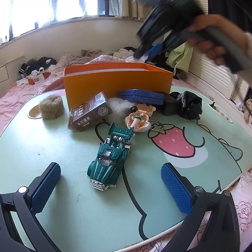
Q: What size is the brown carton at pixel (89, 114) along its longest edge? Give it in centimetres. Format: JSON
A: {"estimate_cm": 6.4}
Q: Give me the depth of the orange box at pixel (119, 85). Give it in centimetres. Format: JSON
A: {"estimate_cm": 20.8}
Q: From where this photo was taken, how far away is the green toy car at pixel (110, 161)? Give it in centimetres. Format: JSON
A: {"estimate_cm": 10.0}
